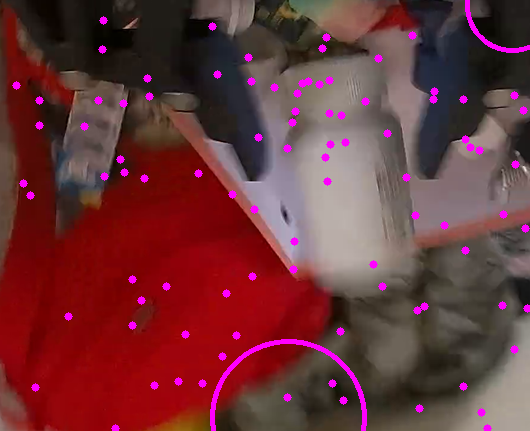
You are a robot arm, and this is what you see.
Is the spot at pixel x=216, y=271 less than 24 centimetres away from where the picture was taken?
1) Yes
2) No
2

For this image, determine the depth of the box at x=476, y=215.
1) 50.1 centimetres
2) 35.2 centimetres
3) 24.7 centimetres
2

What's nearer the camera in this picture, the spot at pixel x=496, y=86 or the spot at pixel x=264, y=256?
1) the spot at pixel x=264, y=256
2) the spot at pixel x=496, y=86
2

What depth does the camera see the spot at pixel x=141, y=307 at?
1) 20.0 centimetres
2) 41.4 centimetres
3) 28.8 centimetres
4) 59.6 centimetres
2

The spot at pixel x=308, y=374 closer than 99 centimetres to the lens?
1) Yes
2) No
1

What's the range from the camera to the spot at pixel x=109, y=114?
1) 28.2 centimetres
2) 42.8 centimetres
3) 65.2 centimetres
2

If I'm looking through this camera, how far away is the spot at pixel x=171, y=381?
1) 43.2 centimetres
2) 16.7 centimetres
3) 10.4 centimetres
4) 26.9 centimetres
1

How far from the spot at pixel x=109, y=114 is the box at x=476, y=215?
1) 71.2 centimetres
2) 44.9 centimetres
2

